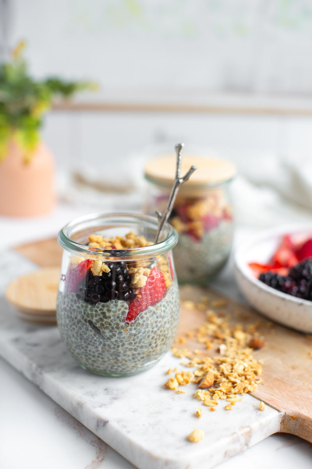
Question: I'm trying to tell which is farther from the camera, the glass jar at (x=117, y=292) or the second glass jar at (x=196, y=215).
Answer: second glass jar

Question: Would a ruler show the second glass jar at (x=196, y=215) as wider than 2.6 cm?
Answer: yep

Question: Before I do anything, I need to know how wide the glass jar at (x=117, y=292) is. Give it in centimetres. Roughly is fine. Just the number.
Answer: 7

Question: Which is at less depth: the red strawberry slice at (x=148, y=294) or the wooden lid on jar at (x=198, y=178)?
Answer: red strawberry slice

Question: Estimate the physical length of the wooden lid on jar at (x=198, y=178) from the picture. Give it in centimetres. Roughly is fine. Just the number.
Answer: 7

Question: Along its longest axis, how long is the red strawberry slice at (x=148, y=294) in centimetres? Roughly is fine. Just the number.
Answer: 3

